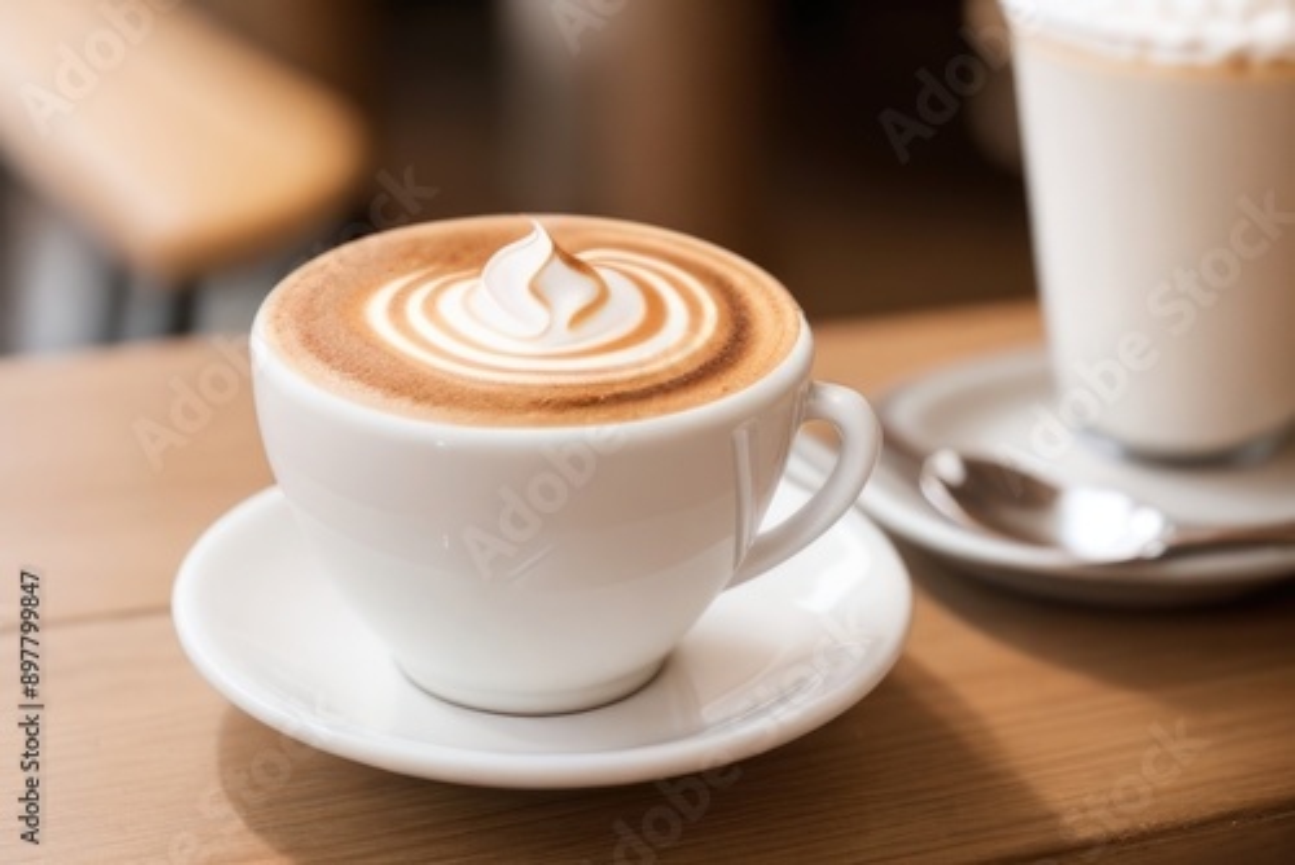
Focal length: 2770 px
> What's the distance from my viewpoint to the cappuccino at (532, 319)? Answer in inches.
~20.4 inches
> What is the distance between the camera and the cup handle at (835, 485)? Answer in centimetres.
~54.0 centimetres
